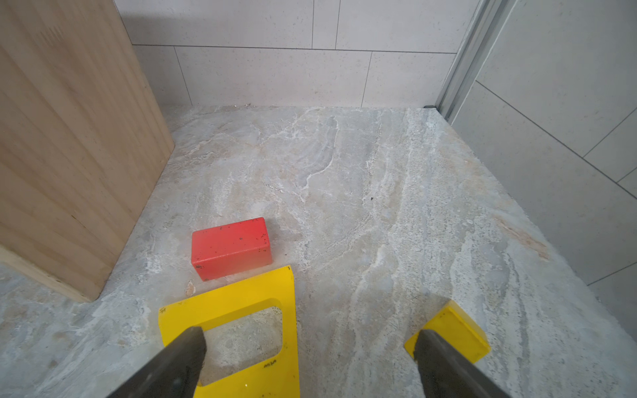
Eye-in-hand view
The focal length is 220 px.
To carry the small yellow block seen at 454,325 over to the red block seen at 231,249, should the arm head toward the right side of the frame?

no

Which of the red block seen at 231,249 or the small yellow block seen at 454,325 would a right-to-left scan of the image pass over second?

the red block

